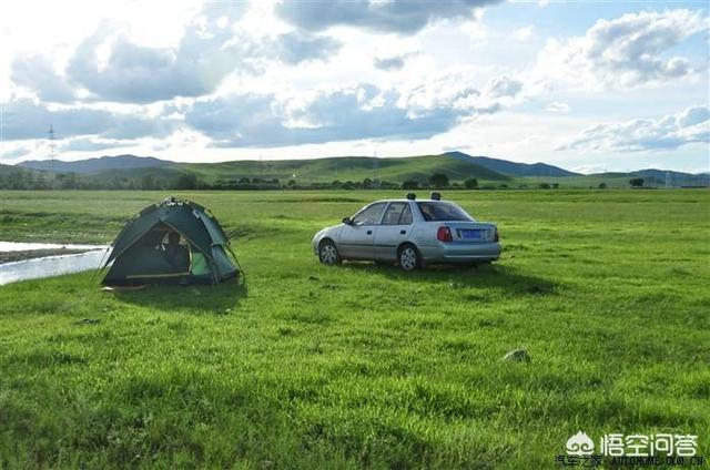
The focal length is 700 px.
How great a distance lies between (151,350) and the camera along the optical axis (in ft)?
28.1

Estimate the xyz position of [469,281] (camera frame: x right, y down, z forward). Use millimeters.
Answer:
(2499, 1002, 15148)

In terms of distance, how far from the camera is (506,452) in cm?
532

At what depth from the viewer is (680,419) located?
6.05 m

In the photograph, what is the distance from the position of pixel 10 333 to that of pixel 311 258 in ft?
39.1

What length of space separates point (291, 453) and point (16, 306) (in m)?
9.31

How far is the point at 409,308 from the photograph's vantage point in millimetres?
11875

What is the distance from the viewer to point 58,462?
523 centimetres

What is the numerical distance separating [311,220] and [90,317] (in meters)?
32.6

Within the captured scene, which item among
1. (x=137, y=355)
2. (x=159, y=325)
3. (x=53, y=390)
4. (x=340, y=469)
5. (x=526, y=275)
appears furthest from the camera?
(x=526, y=275)

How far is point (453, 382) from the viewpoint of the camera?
6.96m

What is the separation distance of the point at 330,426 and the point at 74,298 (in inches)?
377

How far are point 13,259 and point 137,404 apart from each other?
79.5 ft

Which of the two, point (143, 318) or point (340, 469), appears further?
point (143, 318)

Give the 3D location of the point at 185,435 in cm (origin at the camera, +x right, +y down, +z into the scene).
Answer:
(-139, 165, 573)

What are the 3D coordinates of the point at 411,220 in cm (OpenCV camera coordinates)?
(137, -37, 1708)

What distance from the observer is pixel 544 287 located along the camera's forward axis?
46.4 ft

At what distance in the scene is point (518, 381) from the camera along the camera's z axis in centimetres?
707

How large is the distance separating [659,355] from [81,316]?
8.81 m

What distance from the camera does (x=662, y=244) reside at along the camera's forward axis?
84.0 ft

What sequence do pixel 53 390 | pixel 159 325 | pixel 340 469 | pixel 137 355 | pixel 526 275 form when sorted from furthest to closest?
pixel 526 275, pixel 159 325, pixel 137 355, pixel 53 390, pixel 340 469

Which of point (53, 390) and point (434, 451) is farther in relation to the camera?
point (53, 390)
